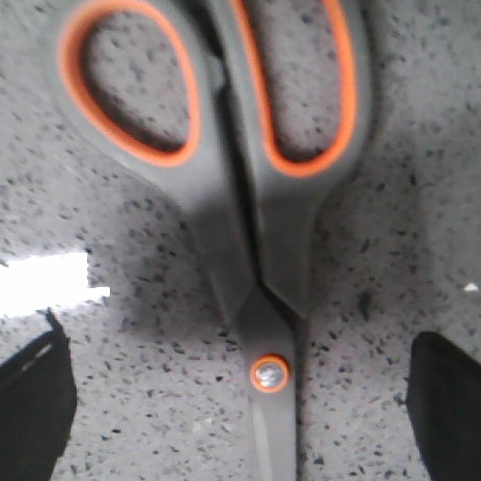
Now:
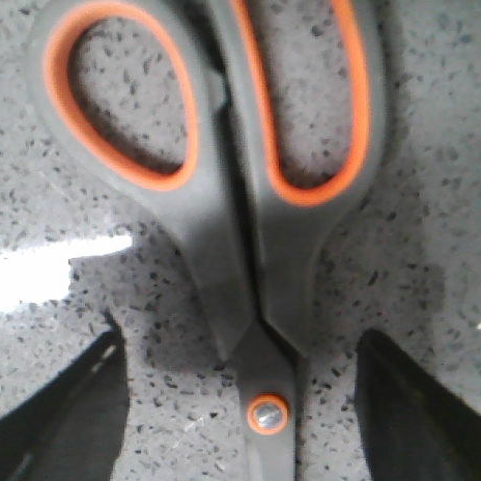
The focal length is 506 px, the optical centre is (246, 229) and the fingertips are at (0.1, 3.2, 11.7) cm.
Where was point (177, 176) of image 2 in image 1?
[181, 153]
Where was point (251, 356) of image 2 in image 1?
[253, 320]
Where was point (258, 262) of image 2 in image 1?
[257, 232]
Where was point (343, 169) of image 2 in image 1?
[334, 143]
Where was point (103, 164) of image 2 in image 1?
[112, 143]
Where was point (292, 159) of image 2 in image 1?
[287, 136]
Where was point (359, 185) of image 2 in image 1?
[348, 156]
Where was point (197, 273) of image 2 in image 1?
[201, 243]
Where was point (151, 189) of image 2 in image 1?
[157, 165]
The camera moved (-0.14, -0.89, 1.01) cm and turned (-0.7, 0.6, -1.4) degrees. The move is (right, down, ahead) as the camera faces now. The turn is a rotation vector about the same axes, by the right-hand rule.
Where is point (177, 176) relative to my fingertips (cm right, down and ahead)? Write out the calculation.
In image 1: (181, 153)
Lens distortion: small
Corrected for the turn = (181, 153) rotated by (0.7, -0.6, 1.4) degrees = (177, 145)
Shift in y = 145 - 176 = -31 px
Pixels from centre = 145 - 229 = -84 px
Depth = (focal length * move down - pixels from centre * move ahead) / shift = (506 * (-0.89) - (-84) * 1.01) / (-31) = (-450.34 - (-84.84)) / (-31) = -365.5 / (-31) = 11.8 cm
Right of the camera = (x - centre x) * depth / focal length = (177 - 246) * 11.8 / 506 = -1.6 cm
Down from the camera = (y - centre y) * depth / focal length = (176 - 229) * 11.8 / 506 = -1.2 cm
From the fingertips = (right, down, depth) - fingertips = (-1.6, -1.2, 11.8) - (0.1, 3.2, 11.7) = (-1.7, -4.4, 0.1) cm
Between the fingers? no
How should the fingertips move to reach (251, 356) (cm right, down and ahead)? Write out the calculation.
In image 1: (253, 320)
Lens distortion: small
Corrected for the turn = (253, 320) rotated by (0.7, -0.6, 1.4) degrees = (246, 314)
Shift in y = 314 - 356 = -42 px
Pixels from centre = 314 - 229 = 85 px
Depth = (focal length * move down - pixels from centre * move ahead) / shift = (506 * (-0.89) - 85 * 1.01) / (-42) = (-450.34 - 85.85) / (-42) = -536.19 / (-42) = 12.8 cm
Right of the camera = (x - centre x) * depth / focal length = (251 - 246) * 12.8 / 506 = 0.1 cm
Down from the camera = (y - centre y) * depth / focal length = (356 - 229) * 12.8 / 506 = 3.2 cm
From the fingertips = (right, down, depth) - fingertips = (0.1, 3.2, 12.8) - (0.1, 3.2, 11.7) = (0.0, 0.0, 1.1) cm
Between the fingers? maybe
